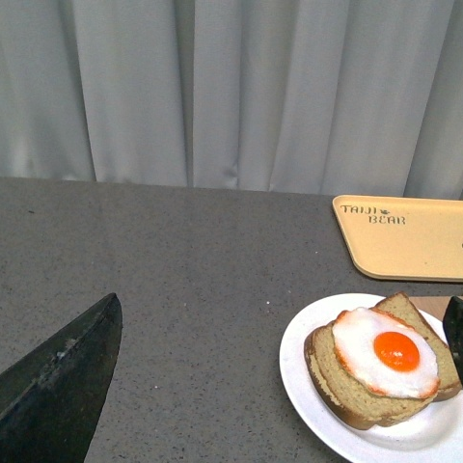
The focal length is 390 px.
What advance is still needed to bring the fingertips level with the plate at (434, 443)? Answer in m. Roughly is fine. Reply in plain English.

Looking down the gripper's axis, the fingertips are behind the plate at (434, 443) by 0.11 m.

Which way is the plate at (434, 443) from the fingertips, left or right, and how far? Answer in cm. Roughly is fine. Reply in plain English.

To be in line with the plate at (434, 443), the fingertips should slide 15 cm to the right.

